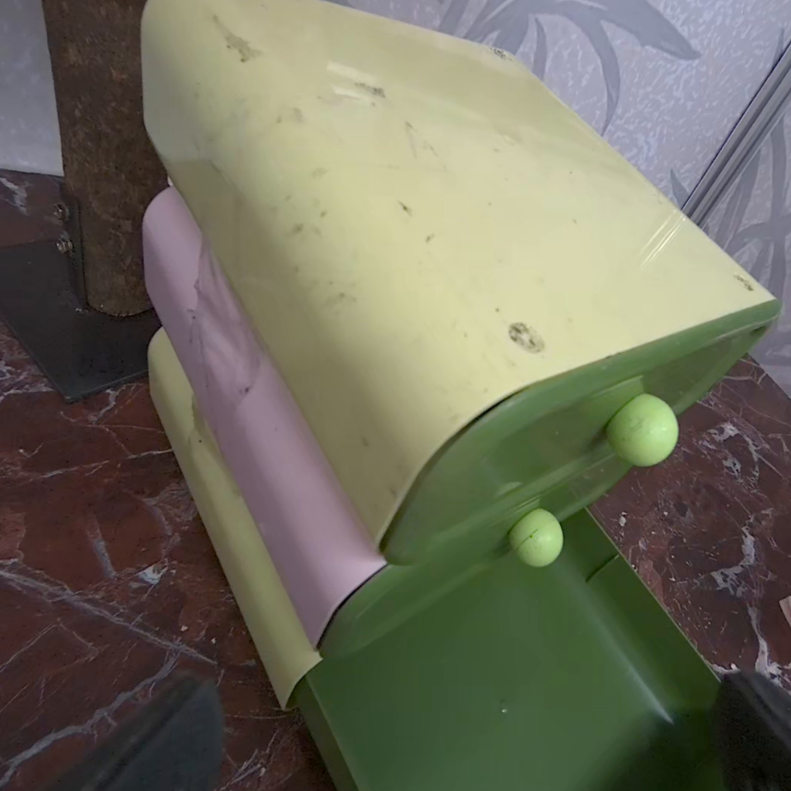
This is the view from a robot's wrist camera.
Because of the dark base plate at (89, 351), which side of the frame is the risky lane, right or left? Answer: left
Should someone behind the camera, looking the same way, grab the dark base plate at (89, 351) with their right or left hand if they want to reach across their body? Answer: right
